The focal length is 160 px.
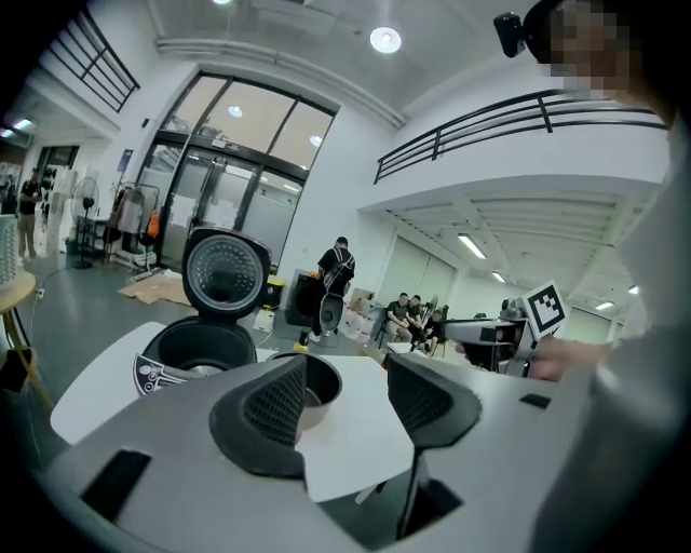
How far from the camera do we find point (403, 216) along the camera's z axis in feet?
11.57

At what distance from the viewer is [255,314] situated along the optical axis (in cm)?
233.9

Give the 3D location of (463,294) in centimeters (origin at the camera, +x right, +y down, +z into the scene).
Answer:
(438.7, 67.6, 533.4)

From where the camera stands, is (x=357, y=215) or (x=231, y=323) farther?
(x=357, y=215)

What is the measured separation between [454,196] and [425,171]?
55.6cm

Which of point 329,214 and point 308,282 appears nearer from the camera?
point 308,282

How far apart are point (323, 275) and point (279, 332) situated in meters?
1.03

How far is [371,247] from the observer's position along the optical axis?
3.63 m

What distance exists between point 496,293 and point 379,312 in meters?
4.48

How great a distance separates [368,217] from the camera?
344.1 centimetres

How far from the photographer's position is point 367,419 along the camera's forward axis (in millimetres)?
449

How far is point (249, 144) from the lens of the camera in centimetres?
236.1

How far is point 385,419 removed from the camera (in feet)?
1.52

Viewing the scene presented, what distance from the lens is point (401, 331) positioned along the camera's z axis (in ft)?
9.86

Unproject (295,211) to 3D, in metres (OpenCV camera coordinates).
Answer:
(-0.972, -1.239, 2.902)

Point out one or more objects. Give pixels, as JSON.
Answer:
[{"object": "cooker", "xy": [199, 348]}]

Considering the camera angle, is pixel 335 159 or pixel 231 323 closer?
pixel 231 323

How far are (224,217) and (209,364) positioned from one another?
3.13 metres
